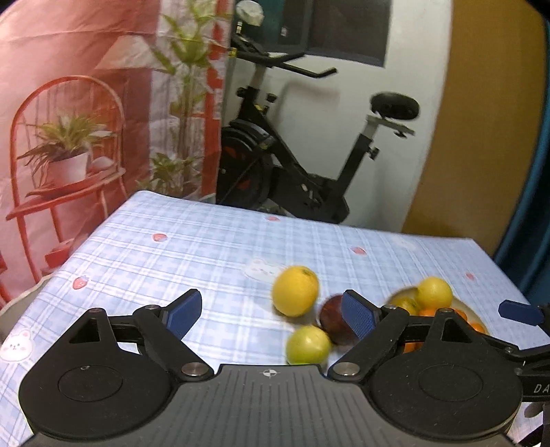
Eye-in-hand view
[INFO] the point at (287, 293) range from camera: 10 in
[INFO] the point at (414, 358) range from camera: 2 in
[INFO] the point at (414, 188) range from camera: 24 in
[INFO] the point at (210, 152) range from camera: 40 in
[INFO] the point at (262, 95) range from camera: 39 in
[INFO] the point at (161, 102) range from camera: 28 in
